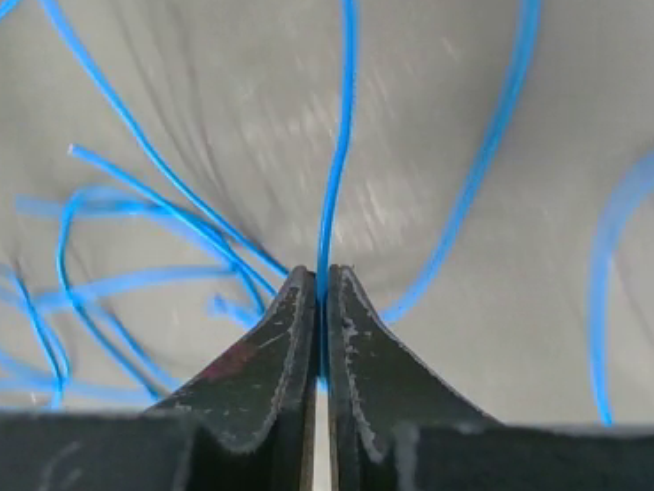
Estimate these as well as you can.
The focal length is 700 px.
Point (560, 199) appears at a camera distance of 6.6 inches.
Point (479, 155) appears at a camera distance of 6.7 inches.
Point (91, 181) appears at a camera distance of 9.2 inches.
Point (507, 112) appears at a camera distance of 6.4 inches.
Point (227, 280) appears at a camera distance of 9.0 inches.
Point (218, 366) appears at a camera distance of 3.7 inches.
